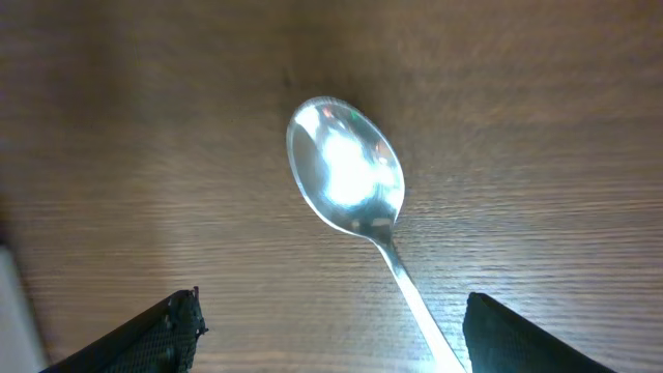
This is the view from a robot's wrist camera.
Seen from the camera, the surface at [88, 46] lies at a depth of 14.7 cm.
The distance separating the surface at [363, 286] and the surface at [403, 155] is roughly 6.4 cm.
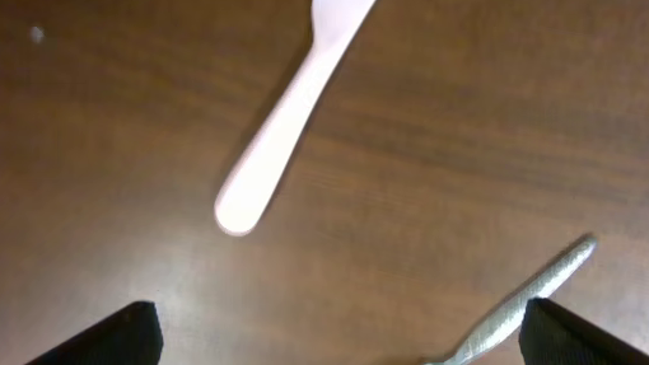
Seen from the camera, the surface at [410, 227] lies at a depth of 18.7 cm.
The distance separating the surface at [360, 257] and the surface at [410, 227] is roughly 2.8 cm.
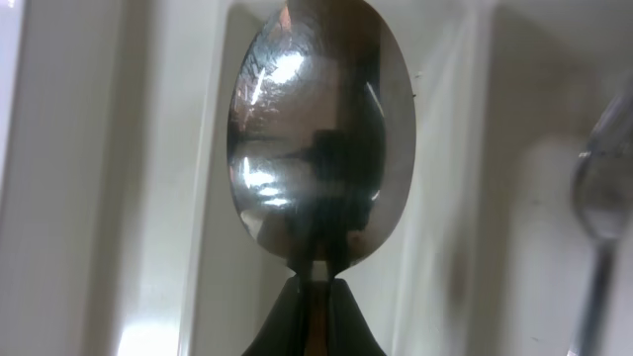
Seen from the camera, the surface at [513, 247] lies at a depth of 15.5 cm.
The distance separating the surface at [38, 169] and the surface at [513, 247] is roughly 24.2 cm.
